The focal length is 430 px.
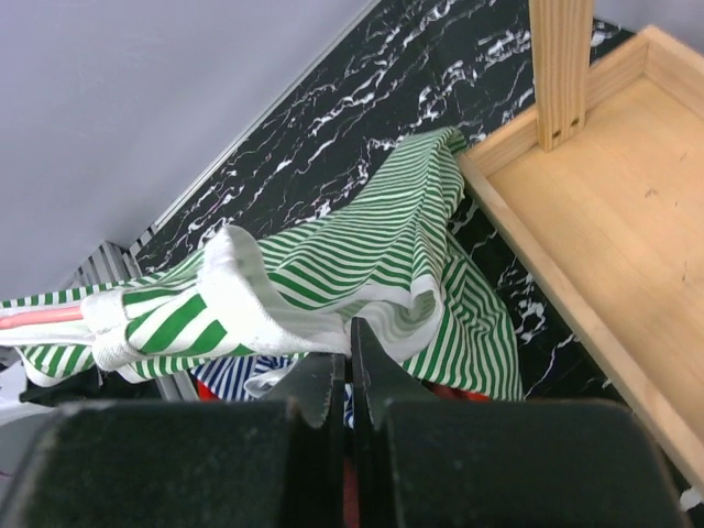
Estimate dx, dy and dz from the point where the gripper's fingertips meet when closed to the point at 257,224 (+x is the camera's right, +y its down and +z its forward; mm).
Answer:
(-146, -85, 497)

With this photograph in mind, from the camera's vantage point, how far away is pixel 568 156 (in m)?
0.469

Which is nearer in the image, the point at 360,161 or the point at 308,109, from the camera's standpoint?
the point at 360,161

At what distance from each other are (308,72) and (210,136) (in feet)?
0.711

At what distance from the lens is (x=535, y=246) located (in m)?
0.404

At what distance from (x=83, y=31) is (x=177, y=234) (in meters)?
0.309

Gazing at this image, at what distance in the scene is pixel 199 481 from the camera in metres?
0.030

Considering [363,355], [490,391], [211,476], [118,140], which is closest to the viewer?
[211,476]

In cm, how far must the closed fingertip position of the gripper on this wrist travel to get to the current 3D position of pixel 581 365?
33.7

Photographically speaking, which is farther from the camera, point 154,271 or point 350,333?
point 154,271

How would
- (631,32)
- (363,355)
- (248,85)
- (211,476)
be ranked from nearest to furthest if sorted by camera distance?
1. (211,476)
2. (363,355)
3. (631,32)
4. (248,85)

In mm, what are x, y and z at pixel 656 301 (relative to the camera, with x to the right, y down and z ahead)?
(273, 30, 388)

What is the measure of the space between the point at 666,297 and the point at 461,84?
0.360m

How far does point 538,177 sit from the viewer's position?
1.558 feet

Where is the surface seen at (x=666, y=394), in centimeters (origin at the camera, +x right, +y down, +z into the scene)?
(26.4, 10.7, 36.2)

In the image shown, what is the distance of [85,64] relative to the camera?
1.979ft

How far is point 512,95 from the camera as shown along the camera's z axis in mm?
534

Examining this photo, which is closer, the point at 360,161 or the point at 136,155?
the point at 360,161

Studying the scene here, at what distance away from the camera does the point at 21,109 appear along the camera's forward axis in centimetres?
59.6

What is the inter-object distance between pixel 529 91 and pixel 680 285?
283 mm

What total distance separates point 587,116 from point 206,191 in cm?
57.1

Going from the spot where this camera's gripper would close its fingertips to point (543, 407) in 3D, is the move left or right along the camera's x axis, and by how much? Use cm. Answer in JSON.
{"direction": "right", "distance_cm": 1.7}

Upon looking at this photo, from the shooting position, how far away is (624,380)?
13.33 inches

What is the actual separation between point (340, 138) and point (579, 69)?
0.333 meters

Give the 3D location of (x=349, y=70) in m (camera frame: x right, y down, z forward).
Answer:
(-0.011, -0.312, 0.677)

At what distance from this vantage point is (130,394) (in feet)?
1.924

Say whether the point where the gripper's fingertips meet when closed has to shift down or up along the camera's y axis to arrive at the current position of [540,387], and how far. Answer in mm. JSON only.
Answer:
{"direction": "down", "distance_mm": 94}
